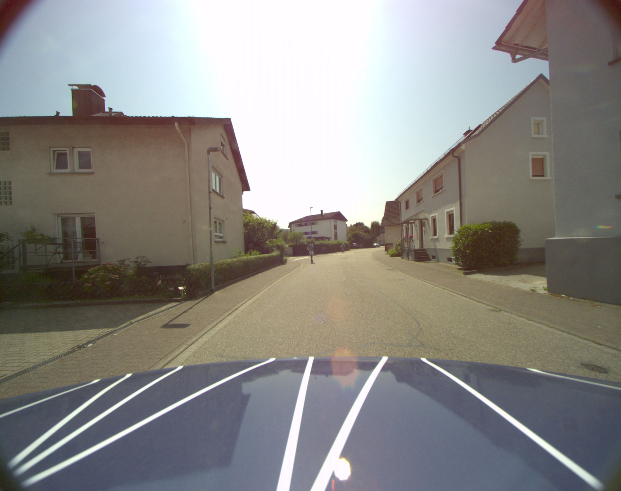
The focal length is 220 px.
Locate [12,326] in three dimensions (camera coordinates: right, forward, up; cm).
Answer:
(-684, 499, -180)

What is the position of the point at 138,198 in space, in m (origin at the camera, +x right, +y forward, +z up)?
(-7.27, 9.16, 2.08)

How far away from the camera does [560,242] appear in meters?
5.35

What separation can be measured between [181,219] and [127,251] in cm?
245

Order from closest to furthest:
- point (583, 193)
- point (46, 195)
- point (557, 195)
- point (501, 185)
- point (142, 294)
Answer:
point (583, 193), point (557, 195), point (142, 294), point (46, 195), point (501, 185)

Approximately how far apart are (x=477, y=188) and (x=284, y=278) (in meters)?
10.5

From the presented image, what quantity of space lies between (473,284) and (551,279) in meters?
2.47

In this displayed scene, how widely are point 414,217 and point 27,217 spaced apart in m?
20.4

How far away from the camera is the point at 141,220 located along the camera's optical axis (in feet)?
30.3

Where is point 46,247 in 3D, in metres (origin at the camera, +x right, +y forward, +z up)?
(-9.42, 7.74, 0.00)

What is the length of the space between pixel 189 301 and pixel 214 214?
6.41m

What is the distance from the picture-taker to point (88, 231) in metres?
11.4

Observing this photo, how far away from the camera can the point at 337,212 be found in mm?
66015

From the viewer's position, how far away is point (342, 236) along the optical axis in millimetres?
68709

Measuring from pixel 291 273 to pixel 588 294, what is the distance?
10911mm

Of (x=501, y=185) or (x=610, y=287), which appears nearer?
(x=610, y=287)

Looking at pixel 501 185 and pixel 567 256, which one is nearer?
pixel 567 256

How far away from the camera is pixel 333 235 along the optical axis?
211 ft

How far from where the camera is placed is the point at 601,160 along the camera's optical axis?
4.64 m

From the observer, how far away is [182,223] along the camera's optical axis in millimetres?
9300

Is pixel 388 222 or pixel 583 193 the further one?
pixel 388 222

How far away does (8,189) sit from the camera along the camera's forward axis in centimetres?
888

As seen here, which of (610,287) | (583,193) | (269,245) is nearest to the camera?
(610,287)
